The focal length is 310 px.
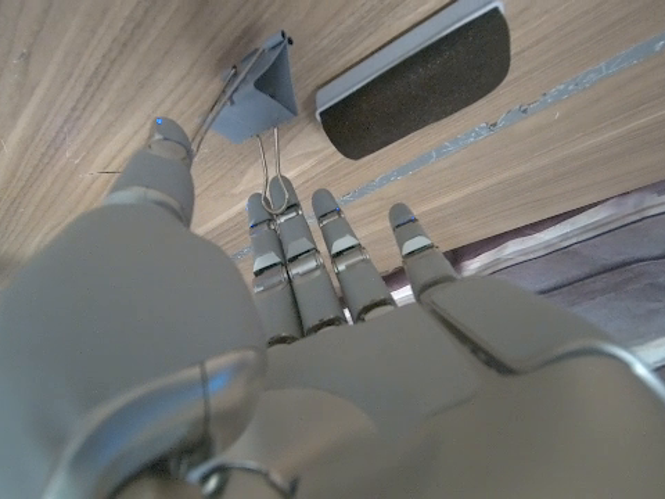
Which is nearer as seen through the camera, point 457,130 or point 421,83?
point 421,83

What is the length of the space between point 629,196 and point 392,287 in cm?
33.1

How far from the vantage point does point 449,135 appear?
0.931 ft

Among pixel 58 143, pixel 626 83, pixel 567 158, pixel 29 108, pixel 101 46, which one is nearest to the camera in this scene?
pixel 101 46

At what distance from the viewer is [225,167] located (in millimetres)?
267

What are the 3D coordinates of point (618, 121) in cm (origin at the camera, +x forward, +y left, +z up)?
(30.8, -25.5, 10.6)

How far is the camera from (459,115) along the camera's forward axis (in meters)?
0.264

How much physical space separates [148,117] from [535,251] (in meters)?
0.535

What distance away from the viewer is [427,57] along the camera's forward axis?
17.9cm

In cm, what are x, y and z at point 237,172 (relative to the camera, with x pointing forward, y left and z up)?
(27.6, 8.8, 6.5)

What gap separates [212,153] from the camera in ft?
0.816

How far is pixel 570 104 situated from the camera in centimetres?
27.6

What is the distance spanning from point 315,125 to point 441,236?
1.004 ft

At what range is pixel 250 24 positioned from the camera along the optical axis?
171 millimetres

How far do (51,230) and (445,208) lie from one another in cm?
45.5

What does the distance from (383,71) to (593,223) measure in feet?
1.444

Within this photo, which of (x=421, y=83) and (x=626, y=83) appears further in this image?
(x=626, y=83)

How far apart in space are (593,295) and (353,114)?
1.485ft

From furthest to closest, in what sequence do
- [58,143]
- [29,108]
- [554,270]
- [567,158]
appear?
[554,270], [567,158], [58,143], [29,108]

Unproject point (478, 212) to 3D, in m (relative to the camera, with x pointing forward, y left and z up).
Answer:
(0.430, -0.190, 0.044)

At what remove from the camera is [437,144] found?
293 millimetres

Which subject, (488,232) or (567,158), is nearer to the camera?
(567,158)

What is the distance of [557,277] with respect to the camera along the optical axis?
487 millimetres
